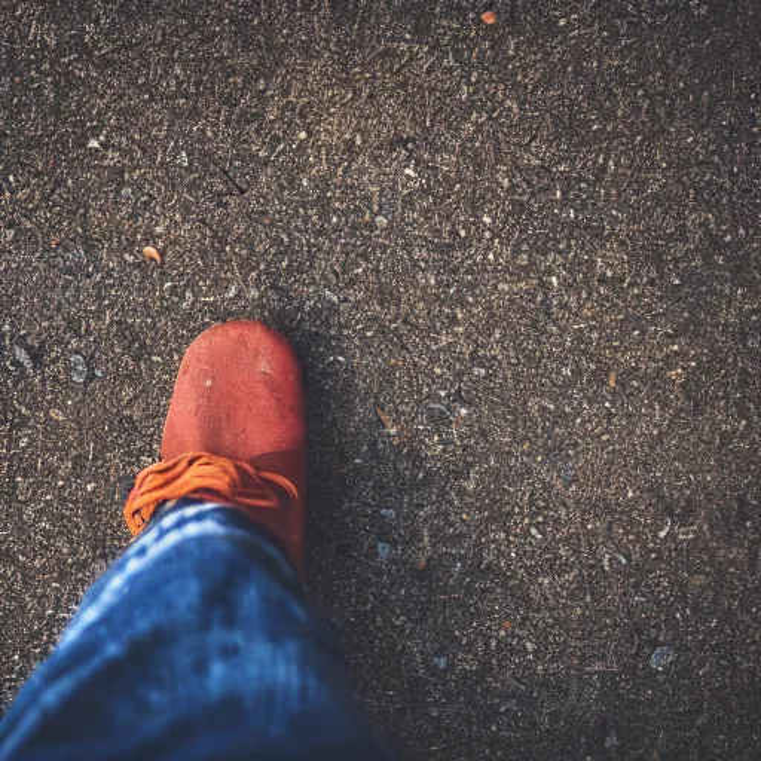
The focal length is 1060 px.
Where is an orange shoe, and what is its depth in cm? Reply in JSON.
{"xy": [235, 434], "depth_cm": 85.1}
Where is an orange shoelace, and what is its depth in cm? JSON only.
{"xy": [205, 485], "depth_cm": 79.6}
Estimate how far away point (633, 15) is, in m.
0.827
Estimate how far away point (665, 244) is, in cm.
83.7
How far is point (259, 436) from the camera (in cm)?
84.7
